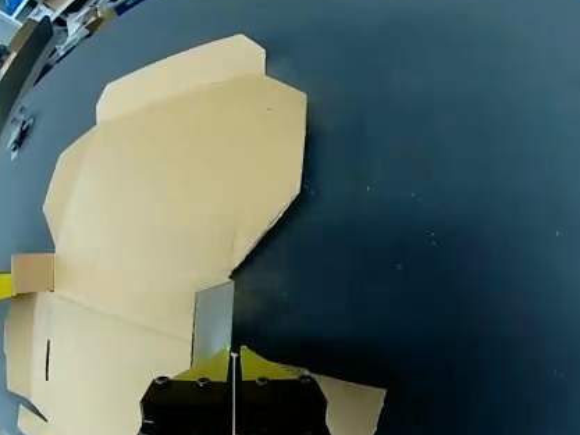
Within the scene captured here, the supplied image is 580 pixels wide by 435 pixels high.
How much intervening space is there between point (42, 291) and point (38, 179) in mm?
177

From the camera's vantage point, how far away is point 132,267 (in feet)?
0.558

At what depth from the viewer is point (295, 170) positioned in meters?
0.151

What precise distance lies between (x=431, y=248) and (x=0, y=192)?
635 mm

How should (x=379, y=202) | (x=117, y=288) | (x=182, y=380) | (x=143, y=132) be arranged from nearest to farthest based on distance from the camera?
(x=182, y=380), (x=379, y=202), (x=117, y=288), (x=143, y=132)

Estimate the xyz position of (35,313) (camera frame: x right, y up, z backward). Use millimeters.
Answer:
(-255, -93, -201)

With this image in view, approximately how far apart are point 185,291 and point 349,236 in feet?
0.306

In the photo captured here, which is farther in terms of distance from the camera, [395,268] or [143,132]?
[143,132]

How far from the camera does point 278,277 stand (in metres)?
0.142

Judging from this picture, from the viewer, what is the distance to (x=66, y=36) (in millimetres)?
1983

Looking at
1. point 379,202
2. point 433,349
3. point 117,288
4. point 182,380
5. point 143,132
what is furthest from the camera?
point 143,132

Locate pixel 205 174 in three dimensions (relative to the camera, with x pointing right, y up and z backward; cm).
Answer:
(-5.1, 2.7, -17.2)

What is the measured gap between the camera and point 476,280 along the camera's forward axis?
4.44 inches

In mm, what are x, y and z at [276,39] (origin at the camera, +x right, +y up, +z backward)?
(-5, 138, -197)

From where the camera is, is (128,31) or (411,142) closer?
(411,142)

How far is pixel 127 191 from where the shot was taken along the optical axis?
0.634 ft

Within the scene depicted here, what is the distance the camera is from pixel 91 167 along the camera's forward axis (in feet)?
0.727

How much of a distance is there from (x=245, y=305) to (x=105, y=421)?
5.90 inches

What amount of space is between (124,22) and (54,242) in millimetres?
359

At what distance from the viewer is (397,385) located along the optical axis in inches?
4.29

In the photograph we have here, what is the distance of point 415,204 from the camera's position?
13.2 centimetres

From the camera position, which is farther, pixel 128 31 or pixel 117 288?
pixel 128 31

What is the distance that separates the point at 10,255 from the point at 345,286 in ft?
1.364
